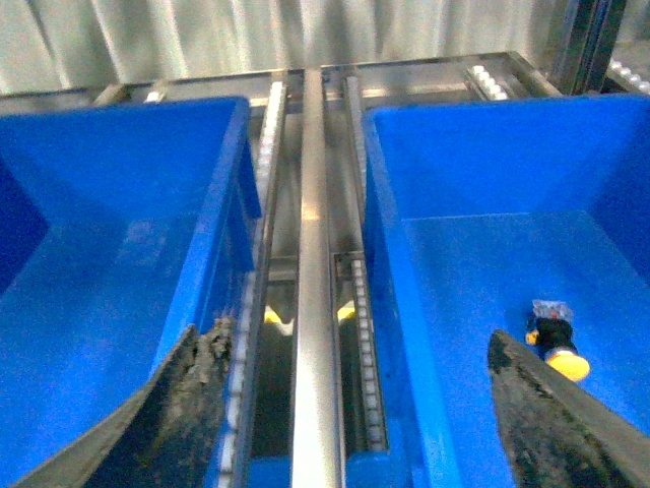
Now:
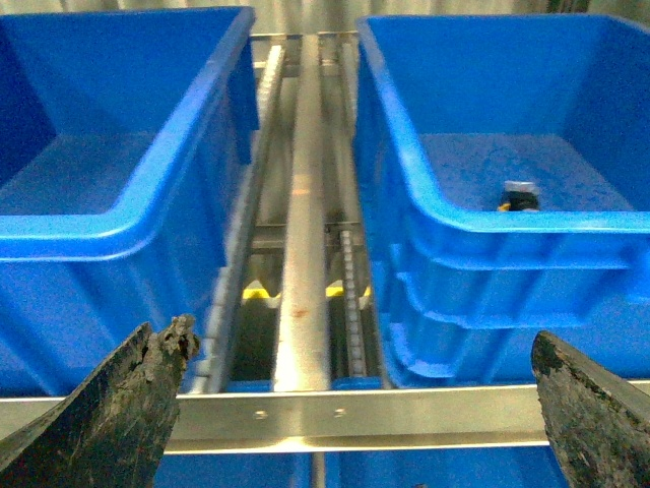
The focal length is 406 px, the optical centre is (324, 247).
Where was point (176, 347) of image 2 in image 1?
on the gripper
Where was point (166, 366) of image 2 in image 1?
on the gripper
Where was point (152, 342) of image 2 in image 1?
on the gripper
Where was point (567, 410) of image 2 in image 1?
on the gripper
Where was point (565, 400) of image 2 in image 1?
on the gripper
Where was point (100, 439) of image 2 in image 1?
on the gripper
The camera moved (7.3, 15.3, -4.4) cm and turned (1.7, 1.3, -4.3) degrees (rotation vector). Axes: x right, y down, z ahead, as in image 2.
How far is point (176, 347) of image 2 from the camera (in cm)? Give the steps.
In image 1: it moves with the camera, so can't triangulate
Estimated depth ≈ 9.1 cm
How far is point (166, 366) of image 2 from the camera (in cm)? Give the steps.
In image 1: it moves with the camera, so can't triangulate
Estimated depth ≈ 8.6 cm
